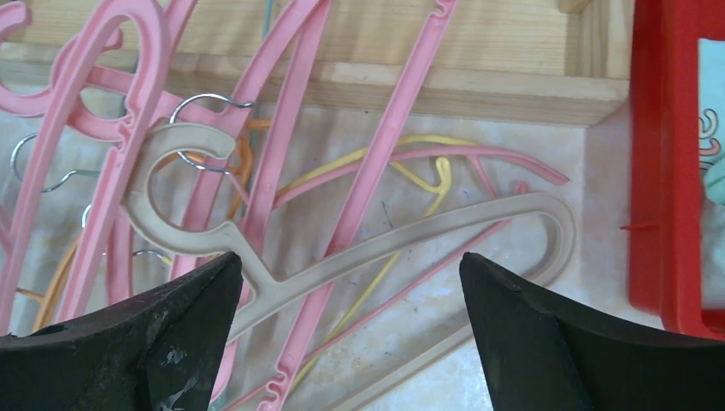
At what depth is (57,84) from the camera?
0.750 feet

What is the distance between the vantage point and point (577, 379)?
7.2cm

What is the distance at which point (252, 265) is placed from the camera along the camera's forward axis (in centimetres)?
22.9

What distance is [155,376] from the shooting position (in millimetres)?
84

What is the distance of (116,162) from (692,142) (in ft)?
1.062

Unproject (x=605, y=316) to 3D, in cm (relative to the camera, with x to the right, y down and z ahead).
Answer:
(5.5, 2.5, 8.3)

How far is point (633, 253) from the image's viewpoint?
0.271m

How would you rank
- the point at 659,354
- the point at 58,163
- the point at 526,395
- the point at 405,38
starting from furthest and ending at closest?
1. the point at 58,163
2. the point at 405,38
3. the point at 526,395
4. the point at 659,354

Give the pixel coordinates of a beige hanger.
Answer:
(411,232)

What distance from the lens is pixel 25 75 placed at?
340mm

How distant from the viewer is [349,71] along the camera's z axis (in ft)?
0.886

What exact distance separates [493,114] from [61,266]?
359 mm

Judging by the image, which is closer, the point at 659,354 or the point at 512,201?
the point at 659,354

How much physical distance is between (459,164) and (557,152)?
7.9 cm

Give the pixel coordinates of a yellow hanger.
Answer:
(445, 177)

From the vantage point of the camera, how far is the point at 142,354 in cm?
7.9

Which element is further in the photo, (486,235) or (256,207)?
(486,235)

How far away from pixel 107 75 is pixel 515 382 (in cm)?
29.6

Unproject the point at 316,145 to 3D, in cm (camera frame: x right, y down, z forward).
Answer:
(-4.0, -5.4, 32.0)
